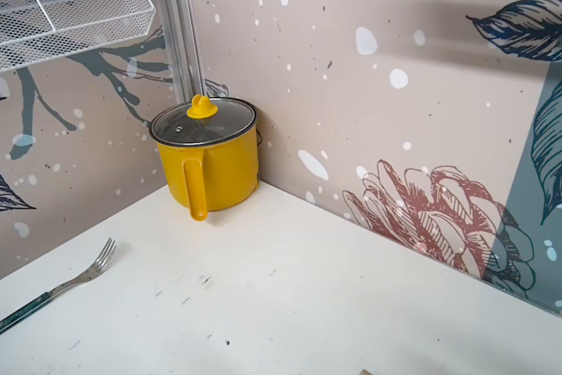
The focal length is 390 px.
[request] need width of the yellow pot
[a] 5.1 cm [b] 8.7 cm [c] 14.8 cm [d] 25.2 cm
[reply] [c] 14.8 cm
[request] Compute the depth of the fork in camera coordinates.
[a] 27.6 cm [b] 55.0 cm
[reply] [b] 55.0 cm
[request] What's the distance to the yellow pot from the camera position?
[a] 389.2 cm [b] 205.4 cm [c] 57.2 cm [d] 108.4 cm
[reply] [c] 57.2 cm
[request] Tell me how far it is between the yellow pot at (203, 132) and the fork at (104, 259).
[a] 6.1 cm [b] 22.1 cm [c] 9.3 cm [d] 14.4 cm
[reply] [b] 22.1 cm
